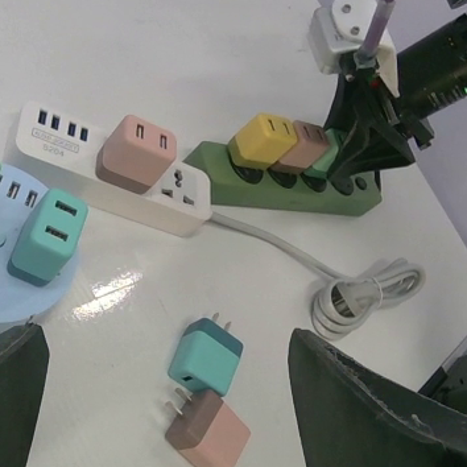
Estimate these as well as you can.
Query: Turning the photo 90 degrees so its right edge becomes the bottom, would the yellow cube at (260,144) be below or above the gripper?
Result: Below
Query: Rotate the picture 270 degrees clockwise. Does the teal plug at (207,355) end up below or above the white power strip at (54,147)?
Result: Above
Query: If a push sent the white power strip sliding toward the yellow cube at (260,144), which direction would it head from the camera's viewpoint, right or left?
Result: Right
